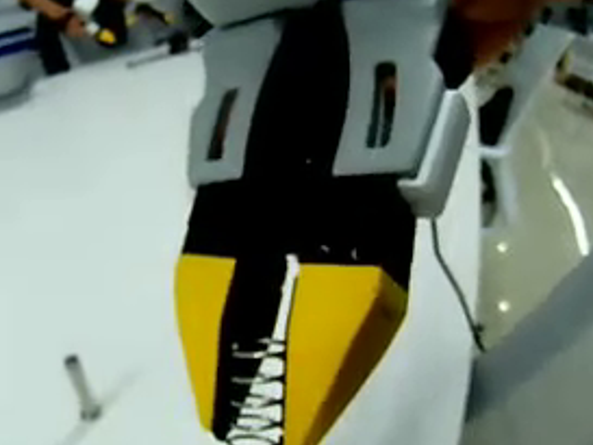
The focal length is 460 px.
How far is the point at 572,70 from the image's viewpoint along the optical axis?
16.280 ft

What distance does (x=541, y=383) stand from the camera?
0.962ft

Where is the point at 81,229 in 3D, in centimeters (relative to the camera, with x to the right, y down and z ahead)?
(-24.6, 0.6, 49.1)

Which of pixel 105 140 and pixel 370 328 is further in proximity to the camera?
pixel 105 140

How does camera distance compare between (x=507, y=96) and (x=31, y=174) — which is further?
(x=507, y=96)

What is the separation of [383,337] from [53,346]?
1.069ft

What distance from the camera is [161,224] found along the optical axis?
51.1 cm

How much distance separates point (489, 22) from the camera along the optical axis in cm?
16.2

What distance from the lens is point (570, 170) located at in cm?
313.3

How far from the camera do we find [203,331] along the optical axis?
0.114m

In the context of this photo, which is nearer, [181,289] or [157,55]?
[181,289]

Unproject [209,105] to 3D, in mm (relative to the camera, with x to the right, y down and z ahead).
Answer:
(-27, -37, 141)

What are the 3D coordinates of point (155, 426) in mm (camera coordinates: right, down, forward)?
(-94, 140, 283)

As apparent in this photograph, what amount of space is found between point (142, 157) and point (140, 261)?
280 millimetres

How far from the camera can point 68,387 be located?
30.0cm

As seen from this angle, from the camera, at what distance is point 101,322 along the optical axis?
365mm

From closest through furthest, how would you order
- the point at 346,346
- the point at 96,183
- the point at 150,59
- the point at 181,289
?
the point at 346,346, the point at 181,289, the point at 96,183, the point at 150,59

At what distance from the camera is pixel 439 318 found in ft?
1.328

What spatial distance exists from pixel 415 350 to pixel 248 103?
11.70 inches

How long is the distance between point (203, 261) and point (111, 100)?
0.964 metres

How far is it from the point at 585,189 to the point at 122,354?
3394 millimetres

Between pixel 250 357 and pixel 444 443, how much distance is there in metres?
0.241

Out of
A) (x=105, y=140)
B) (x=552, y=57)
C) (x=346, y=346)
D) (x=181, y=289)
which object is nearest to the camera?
(x=346, y=346)
